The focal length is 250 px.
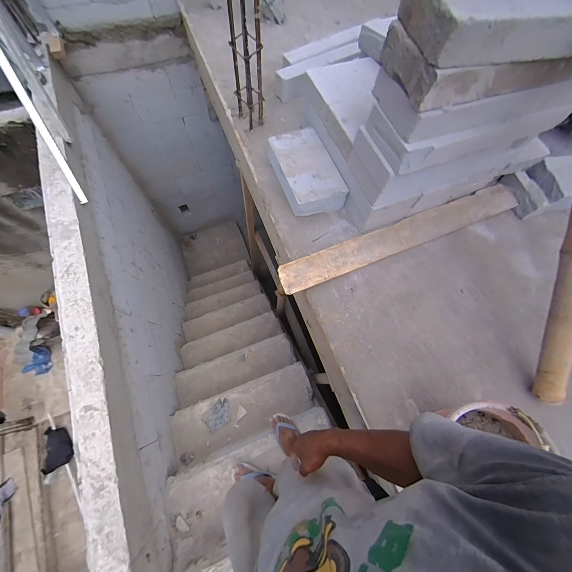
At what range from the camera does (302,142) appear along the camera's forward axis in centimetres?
105.3

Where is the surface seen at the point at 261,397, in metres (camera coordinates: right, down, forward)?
(-0.139, 0.636, 1.454)

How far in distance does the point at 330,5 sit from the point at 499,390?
7.156 feet

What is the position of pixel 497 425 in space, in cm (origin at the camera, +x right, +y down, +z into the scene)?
(57.2, 37.8, 69.0)

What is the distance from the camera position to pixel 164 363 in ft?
5.202

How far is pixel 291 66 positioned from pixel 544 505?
5.151ft

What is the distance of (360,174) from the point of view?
0.877 metres

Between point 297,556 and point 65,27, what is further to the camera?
point 65,27

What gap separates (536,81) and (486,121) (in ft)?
0.406

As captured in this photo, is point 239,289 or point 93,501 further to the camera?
point 239,289

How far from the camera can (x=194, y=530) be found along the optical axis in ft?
3.415

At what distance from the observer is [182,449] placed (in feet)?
4.292

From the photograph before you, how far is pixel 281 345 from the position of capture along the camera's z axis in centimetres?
181.3

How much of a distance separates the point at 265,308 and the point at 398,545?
2.272m

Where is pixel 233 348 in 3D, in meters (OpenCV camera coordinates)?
(-0.413, 0.497, 2.017)

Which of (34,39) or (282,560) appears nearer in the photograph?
(282,560)

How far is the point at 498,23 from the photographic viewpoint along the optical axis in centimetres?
47.7

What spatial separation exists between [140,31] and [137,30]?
3.4cm

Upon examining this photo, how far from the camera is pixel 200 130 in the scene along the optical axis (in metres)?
2.381

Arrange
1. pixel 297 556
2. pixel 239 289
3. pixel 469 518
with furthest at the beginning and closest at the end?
pixel 239 289, pixel 297 556, pixel 469 518

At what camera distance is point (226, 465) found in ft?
3.724

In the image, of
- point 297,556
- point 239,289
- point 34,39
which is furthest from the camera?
point 239,289

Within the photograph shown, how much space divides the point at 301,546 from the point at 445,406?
27.55 inches
